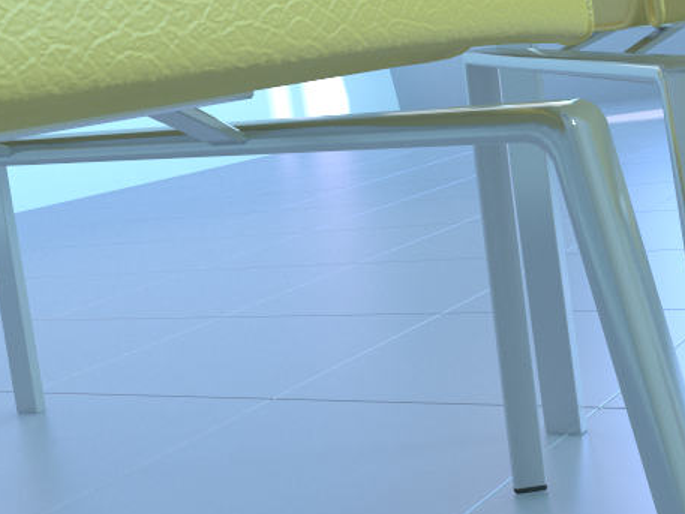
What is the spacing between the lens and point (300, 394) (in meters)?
1.39

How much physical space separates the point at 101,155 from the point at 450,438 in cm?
75

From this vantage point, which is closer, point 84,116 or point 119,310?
point 84,116

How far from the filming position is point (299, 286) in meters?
2.07

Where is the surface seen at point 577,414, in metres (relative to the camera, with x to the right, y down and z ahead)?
(0.19, 0.13, 1.12)

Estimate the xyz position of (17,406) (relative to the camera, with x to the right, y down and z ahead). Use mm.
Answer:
(-363, 167, 1474)

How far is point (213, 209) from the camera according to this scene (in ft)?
11.5

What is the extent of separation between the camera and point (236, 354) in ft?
5.35

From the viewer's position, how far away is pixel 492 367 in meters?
1.39

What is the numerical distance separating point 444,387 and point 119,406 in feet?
1.18

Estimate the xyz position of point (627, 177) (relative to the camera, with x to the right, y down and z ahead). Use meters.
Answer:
(0.61, -0.17, 2.90)

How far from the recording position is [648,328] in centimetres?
37

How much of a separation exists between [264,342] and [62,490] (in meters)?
0.55

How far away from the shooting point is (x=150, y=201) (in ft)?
13.2

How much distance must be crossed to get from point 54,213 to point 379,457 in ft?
10.2

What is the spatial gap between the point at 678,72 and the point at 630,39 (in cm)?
530

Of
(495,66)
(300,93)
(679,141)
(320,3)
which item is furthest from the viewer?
(300,93)

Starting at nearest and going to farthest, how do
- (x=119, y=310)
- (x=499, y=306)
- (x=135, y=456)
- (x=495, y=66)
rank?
(x=495, y=66) → (x=499, y=306) → (x=135, y=456) → (x=119, y=310)

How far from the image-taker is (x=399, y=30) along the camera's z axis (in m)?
0.25

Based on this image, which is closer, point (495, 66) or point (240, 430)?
point (495, 66)

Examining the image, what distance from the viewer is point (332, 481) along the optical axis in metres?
1.09

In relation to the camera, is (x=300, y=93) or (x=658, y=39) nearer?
(x=658, y=39)

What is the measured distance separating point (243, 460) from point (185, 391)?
0.31m
